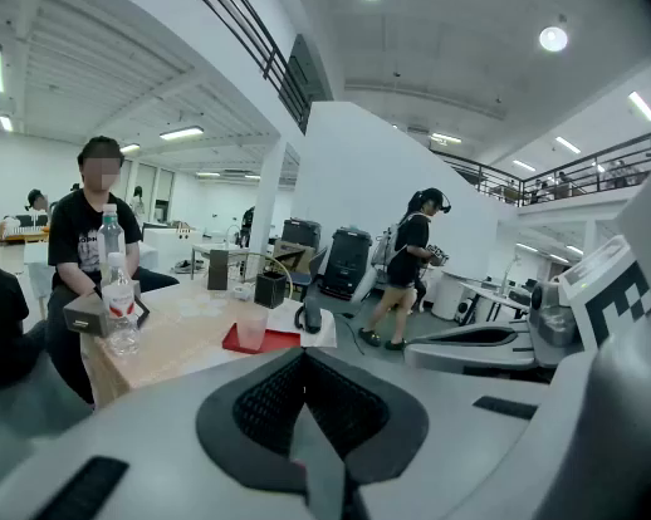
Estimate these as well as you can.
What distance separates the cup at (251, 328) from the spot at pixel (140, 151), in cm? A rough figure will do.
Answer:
Approximately 588 cm.
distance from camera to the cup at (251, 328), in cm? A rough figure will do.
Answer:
Approximately 40 cm.
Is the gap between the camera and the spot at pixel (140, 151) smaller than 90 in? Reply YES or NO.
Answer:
NO.
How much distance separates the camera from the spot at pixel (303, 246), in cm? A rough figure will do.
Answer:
Approximately 261 cm.
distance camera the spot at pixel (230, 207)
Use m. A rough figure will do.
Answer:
Approximately 4.58 m.
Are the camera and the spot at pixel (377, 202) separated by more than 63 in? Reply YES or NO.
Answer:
YES.
